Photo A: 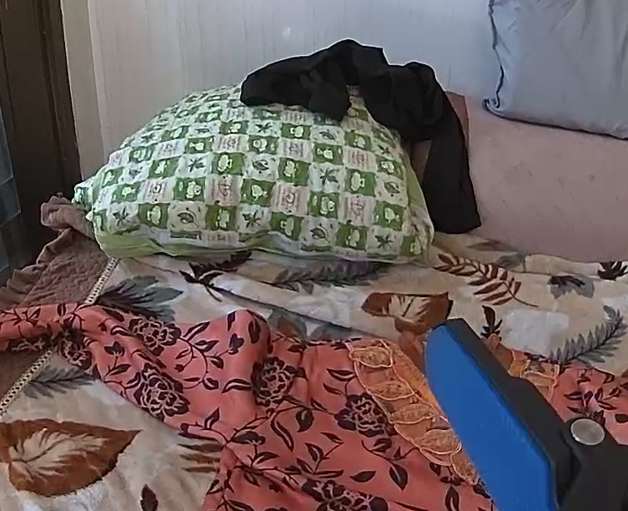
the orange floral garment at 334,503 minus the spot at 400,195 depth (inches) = -11
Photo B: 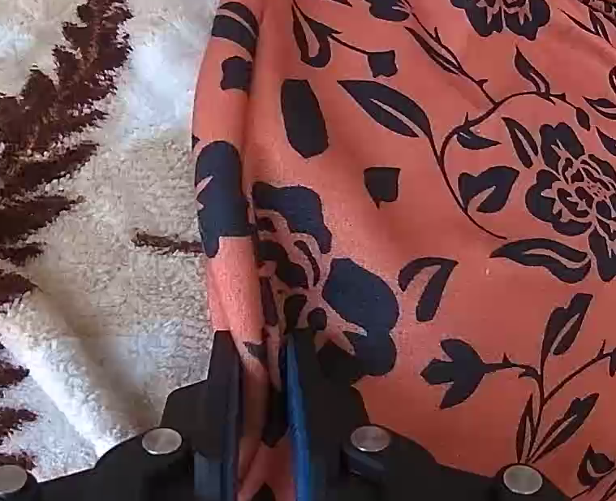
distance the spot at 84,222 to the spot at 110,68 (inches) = 2
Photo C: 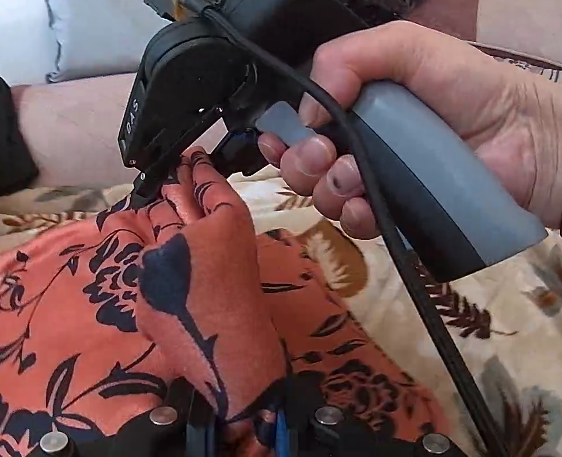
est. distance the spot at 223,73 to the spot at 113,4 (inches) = 24
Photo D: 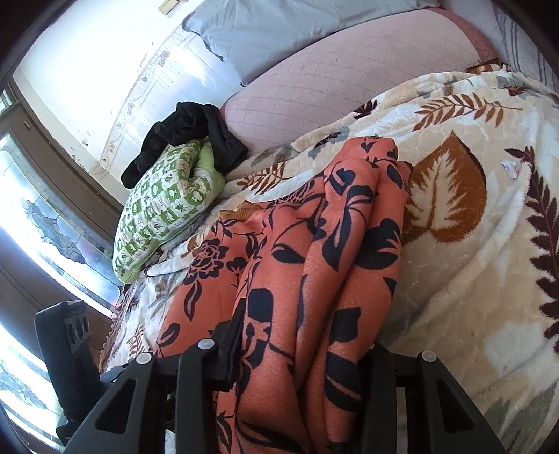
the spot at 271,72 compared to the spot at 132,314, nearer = spot at 271,72
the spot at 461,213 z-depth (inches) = 6
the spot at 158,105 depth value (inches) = 25
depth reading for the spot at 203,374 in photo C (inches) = 3
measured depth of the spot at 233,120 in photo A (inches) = 31
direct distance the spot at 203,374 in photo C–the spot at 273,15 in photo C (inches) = 4
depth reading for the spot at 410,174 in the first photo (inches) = 34
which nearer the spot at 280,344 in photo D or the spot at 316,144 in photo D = spot at 280,344 in photo D
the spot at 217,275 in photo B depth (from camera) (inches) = 5
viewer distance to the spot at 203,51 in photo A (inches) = 44
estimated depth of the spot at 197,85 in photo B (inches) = 5
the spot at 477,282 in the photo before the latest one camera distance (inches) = 14
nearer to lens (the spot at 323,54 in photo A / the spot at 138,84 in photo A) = spot at 323,54 in photo A
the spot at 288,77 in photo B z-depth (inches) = 6
